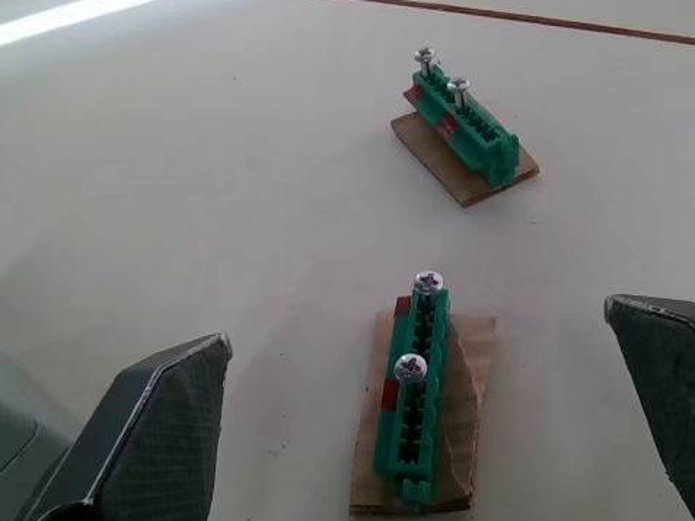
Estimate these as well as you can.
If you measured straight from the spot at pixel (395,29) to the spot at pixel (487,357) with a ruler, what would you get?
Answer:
13.9 cm.
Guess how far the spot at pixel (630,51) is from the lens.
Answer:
18.1 cm.
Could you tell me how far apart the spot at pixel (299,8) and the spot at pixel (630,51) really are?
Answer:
12.7 cm.
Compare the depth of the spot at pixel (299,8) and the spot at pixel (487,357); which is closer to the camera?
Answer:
The spot at pixel (487,357).
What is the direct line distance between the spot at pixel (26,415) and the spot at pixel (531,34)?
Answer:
18.5 cm.
